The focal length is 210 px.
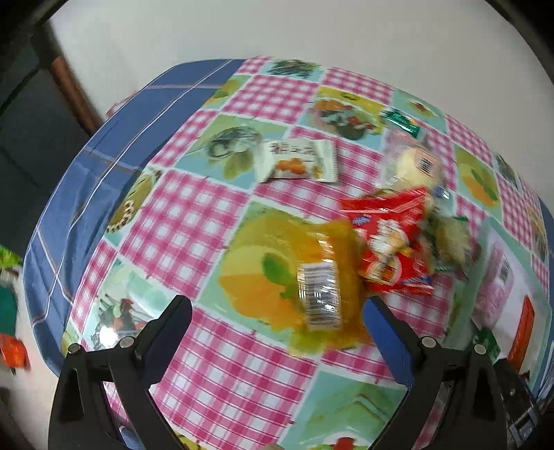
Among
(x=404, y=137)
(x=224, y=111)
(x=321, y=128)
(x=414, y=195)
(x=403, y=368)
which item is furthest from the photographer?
(x=224, y=111)

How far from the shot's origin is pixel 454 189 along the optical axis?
0.215 metres

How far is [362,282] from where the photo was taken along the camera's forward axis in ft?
0.499

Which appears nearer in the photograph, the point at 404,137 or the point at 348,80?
the point at 404,137

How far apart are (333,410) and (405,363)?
0.417 ft

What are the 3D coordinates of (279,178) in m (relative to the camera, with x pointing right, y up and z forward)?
(0.004, 0.066, 0.229)

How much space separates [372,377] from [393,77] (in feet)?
1.556

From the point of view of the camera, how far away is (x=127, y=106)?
349 millimetres

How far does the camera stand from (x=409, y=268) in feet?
0.435

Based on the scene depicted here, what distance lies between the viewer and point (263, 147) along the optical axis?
9.14 inches

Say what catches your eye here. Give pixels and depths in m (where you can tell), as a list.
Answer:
- white packet [298, 161]: 0.214 m
- clear-wrapped yellow snack [325, 291]
- red packet [391, 242]: 0.126 m
- pink-checked fruit-print cloth [194, 222]: 0.215 m

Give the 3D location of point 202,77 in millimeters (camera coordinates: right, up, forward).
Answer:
(-164, 361, 356)

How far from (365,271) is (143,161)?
0.319 metres

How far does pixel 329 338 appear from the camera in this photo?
0.483ft

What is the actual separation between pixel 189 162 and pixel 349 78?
1.045ft

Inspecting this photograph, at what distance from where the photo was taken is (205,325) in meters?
0.173

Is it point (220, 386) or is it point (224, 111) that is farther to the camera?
point (224, 111)

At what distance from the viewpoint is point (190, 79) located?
0.358m
